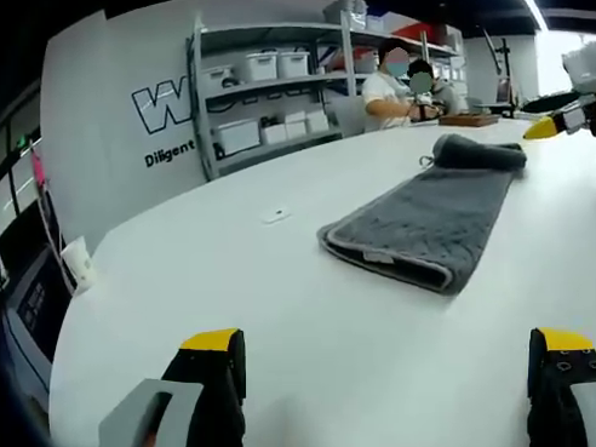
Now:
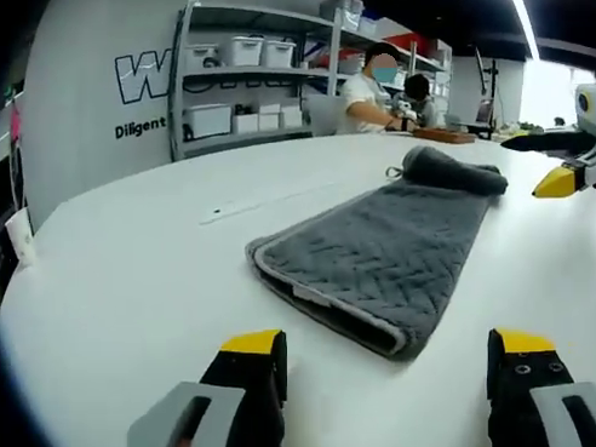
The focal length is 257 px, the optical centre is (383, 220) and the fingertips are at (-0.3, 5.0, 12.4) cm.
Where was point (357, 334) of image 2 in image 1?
[415, 279]
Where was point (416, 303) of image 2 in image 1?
[456, 254]
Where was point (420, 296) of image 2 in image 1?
[459, 249]
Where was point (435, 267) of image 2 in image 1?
[469, 229]
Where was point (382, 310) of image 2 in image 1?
[432, 258]
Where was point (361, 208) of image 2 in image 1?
[404, 194]
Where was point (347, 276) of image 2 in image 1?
[402, 242]
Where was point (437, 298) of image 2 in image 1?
[473, 249]
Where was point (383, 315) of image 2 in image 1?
[434, 260]
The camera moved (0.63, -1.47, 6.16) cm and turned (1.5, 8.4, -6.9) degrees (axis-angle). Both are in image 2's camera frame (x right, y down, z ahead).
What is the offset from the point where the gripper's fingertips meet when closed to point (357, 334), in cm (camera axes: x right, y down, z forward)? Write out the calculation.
Match in image 1: (415, 279)
Lens distortion: too large to triangulate
Depth: about 14.8 cm
Right of the camera: about -1.6 cm
Down from the camera: about 7.1 cm
Offset = (right, down, depth) - fingertips = (-1.6, 7.1, 14.8) - (-0.3, 5.0, 12.4) = (-1.3, 2.1, 2.4) cm
Would closing now pinch that exact spot? no
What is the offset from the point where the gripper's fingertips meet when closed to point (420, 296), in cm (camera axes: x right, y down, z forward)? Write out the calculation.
Match in image 1: (459, 249)
Lens distortion: small
With the camera's turn undone = (459, 249) rotated by (-1.5, -8.4, 6.9) degrees = (415, 261)
Disparity in y = 261 - 296 = -35 px
Pixels from centre = 261 - 220 = 41 px
Depth = (focal length * move down - pixels from centre * move ahead) / disparity = (257 * (-1.47) - 41 * 6.16) / (-35) = (-377.79 - 252.56) / (-35) = -630.35 / (-35) = 18.0 cm
Right of the camera: about 2.7 cm
Down from the camera: about 5.5 cm
Offset = (right, down, depth) - fingertips = (2.7, 5.5, 18.0) - (-0.3, 5.0, 12.4) = (3.0, 0.5, 5.6) cm
Would closing now pinch that exact spot? no
